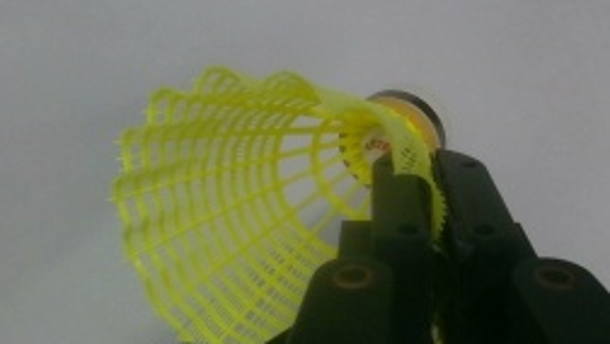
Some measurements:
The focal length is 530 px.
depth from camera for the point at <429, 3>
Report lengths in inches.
Estimated at 10.0 in.
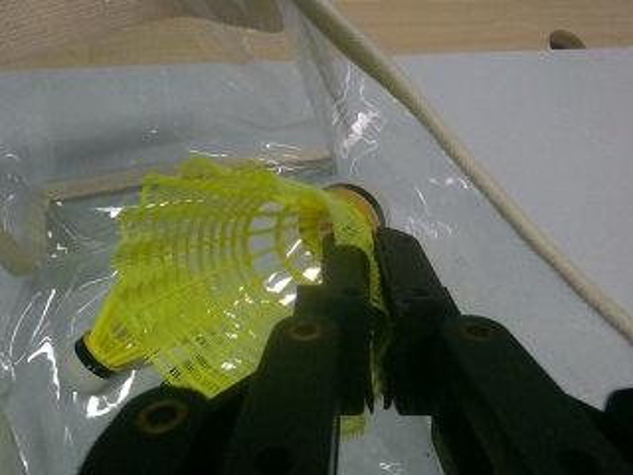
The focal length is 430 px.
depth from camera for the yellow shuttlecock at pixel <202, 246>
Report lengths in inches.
Estimated at 7.1 in.
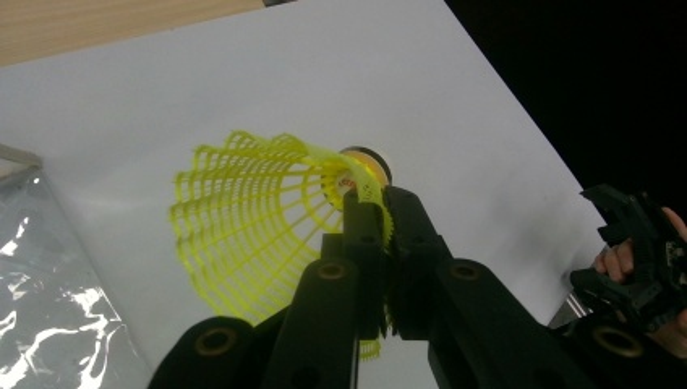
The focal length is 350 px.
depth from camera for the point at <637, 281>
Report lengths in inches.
Estimated at 13.2 in.
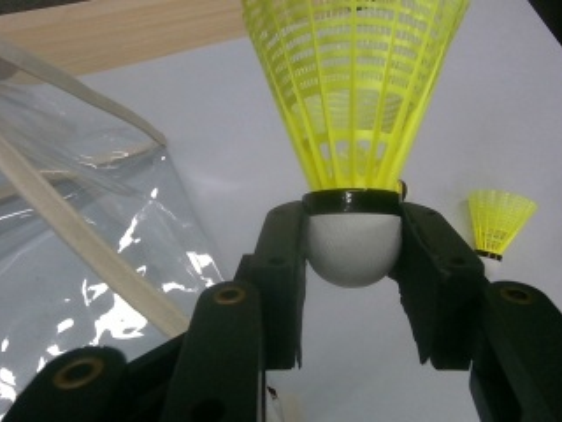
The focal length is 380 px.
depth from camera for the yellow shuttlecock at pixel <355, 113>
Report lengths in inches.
Estimated at 3.5 in.
